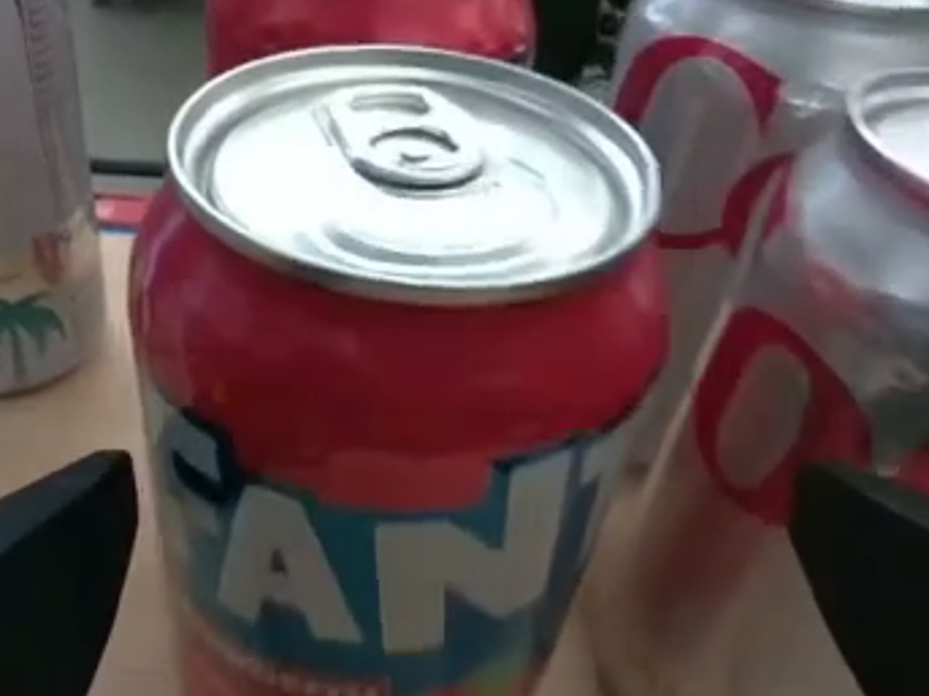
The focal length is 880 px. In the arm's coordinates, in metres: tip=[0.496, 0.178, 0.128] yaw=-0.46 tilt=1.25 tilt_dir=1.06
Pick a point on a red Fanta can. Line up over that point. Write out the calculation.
Red Fanta can: pixel (394, 410)
Going straight down, the gripper lands at: (468, 491)
Gap right in the image: about -0.013 m
Gap up in the image: about -0.011 m (measured parallel to the ground, though from here the point appears above the landing spot)
Image right, in the arm's axes = (cos(yaw), sin(yaw)) = (cos(-0.46), sin(-0.46)) = (0.896, -0.444)
Image up, in the arm's axes = (-sin(yaw), cos(yaw)) = (0.444, 0.896)
Move = gap right * image right + gap up * image up = -0.013 * (0.896, -0.444) + (-0.011) * (0.444, 0.896) = (-0.017, -0.004) m
Target = tip + move = (0.496, 0.178) + (-0.017, -0.004) = (0.479, 0.174) m
Length of the move = sqrt((-0.017)^2 + (-0.004)^2) = 0.017 m
Lined up to begin with (within 0.02 m)? 0.017 < 0.02, so yes
